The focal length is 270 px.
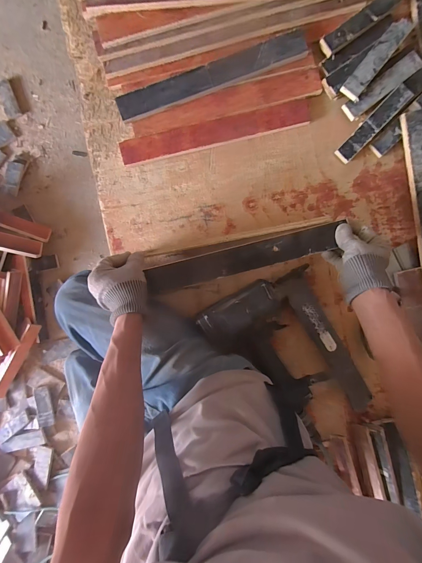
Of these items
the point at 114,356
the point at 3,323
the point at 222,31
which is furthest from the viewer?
the point at 3,323

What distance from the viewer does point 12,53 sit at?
1134mm

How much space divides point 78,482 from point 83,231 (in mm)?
1090

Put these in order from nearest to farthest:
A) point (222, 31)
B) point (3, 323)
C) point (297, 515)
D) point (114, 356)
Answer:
point (297, 515)
point (114, 356)
point (222, 31)
point (3, 323)

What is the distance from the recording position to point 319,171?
54.8 cm

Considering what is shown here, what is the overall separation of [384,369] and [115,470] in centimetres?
37.4

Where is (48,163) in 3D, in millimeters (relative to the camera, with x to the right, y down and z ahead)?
(-702, -511, 1171)

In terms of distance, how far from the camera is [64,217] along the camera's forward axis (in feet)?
3.872

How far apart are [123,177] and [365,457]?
30.11 inches

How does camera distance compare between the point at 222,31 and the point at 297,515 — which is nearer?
the point at 297,515

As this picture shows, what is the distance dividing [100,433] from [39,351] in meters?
1.081

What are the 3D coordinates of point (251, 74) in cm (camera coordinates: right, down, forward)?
(7.7, -39.5, 51.5)

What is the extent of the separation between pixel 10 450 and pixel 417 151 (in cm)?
174.0

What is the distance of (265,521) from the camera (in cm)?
24.4

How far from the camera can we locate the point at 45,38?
112.6 cm

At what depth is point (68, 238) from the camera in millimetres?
1190

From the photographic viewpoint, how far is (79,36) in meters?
0.540

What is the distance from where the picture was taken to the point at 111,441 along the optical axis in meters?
0.317

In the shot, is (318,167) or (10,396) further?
(10,396)

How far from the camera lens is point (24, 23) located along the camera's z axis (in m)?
1.124

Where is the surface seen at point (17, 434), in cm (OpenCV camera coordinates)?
(-84.9, 66.9, 118.4)

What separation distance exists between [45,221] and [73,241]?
0.451 ft
